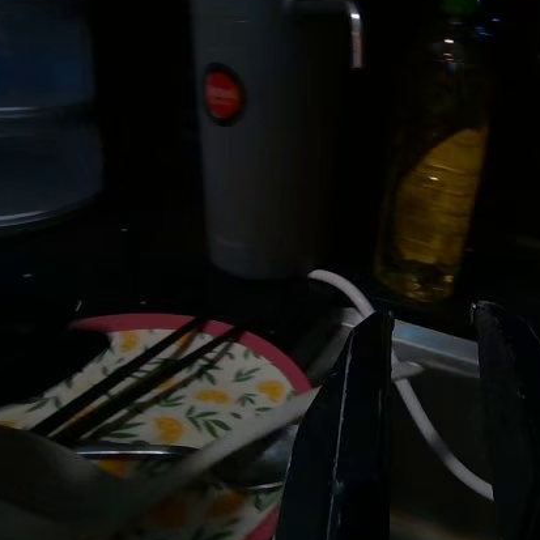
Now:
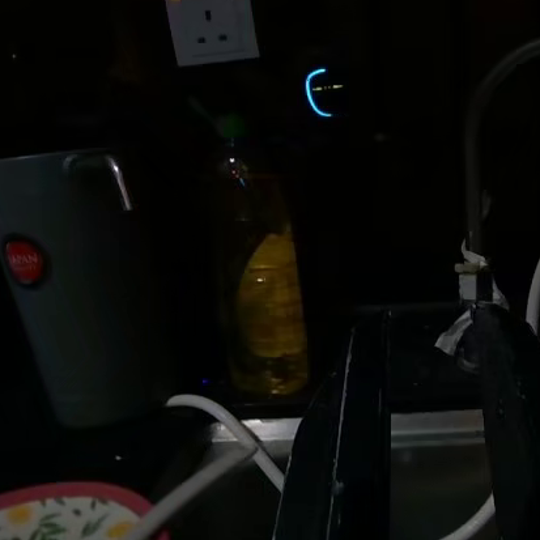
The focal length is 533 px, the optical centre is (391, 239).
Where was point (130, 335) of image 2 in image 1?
[296, 198]
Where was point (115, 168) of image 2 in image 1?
[355, 16]
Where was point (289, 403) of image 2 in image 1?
[423, 311]
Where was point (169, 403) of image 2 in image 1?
[311, 275]
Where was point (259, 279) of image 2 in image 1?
[433, 177]
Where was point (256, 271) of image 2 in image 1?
[431, 168]
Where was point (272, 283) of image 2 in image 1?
[443, 185]
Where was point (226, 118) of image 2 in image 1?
out of view
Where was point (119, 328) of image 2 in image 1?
[289, 189]
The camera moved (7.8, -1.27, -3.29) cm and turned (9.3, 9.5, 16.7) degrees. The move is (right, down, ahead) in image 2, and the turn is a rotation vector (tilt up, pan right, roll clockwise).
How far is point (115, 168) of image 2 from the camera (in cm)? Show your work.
Match in image 1: (355, 16)
Lens distortion: small
Without the rotation = (355, 16) rotated by (-9.3, -9.5, -16.7) degrees = (220, 137)
Parallax in x = 220 - 115 = 105 px
Pixels from centre = 220 - 391 = -171 px
Depth = (focal length * move right - pixels from centre * move ahead) / parallax = (533 * 7.8 - (-171) * (-3.29)) / 105 = (4157.4 - 562.59) / 105 = 3594.81 / 105 = 34.2 cm
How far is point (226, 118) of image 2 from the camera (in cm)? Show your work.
Match in image 1: out of view, so can't triangulate
Depth by eye ≈ 45.9 cm
